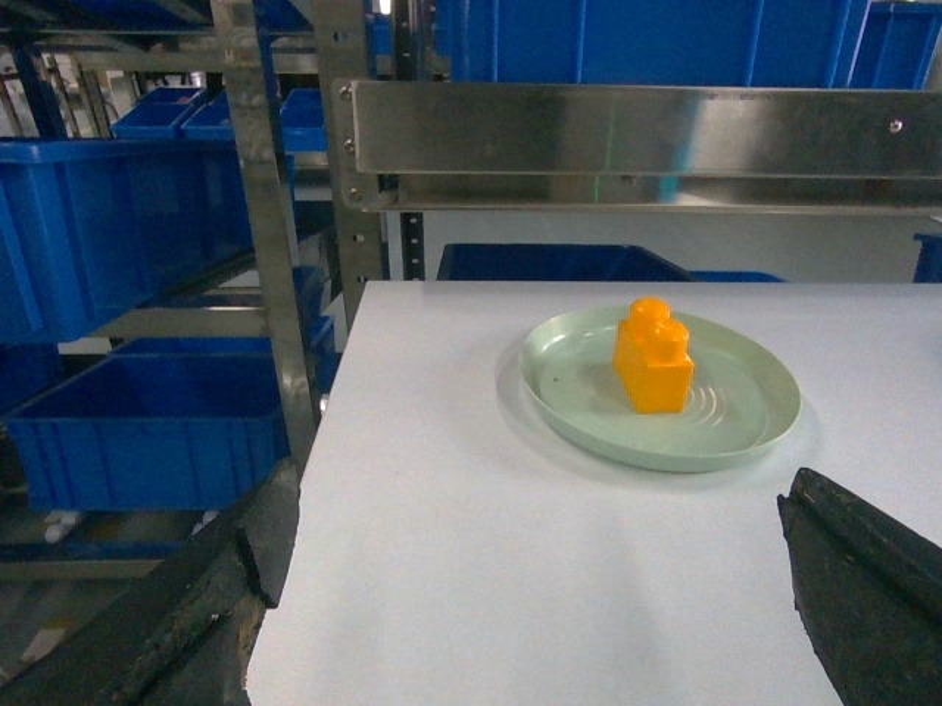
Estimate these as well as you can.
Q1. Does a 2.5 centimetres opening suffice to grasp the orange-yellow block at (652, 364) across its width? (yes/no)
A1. no

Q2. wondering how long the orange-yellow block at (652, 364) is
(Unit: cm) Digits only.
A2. 7.4

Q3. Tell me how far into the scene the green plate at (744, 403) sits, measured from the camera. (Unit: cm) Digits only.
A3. 39.1

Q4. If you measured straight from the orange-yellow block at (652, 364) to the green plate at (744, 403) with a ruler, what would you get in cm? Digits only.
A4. 7.7

